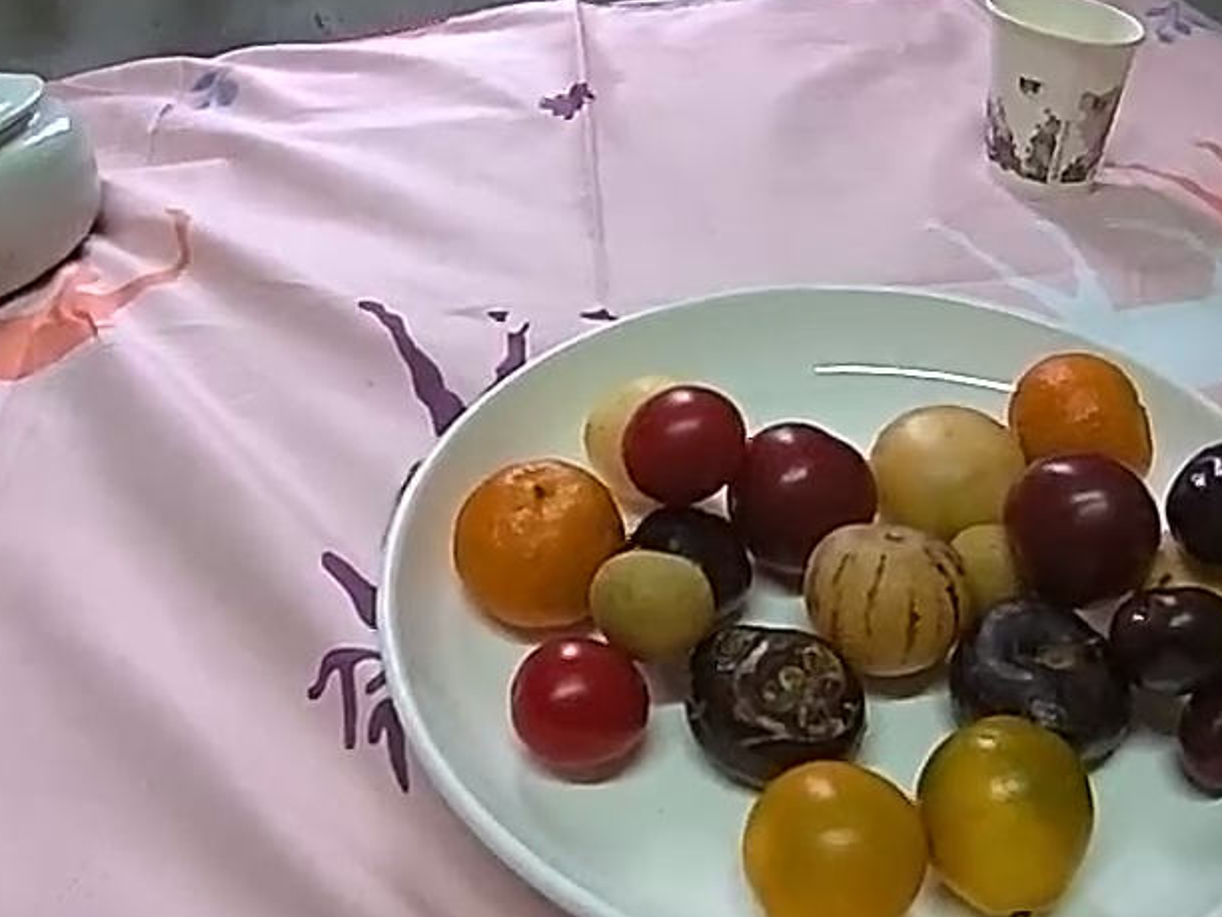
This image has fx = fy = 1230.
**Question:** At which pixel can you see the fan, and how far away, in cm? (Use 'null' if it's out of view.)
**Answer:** null

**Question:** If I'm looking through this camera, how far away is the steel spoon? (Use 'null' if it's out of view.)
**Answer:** null

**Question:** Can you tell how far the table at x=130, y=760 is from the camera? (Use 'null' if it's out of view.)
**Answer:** Its depth is about 30.7 cm.

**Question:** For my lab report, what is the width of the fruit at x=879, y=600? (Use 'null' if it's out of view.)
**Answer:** About 4.2 cm across.

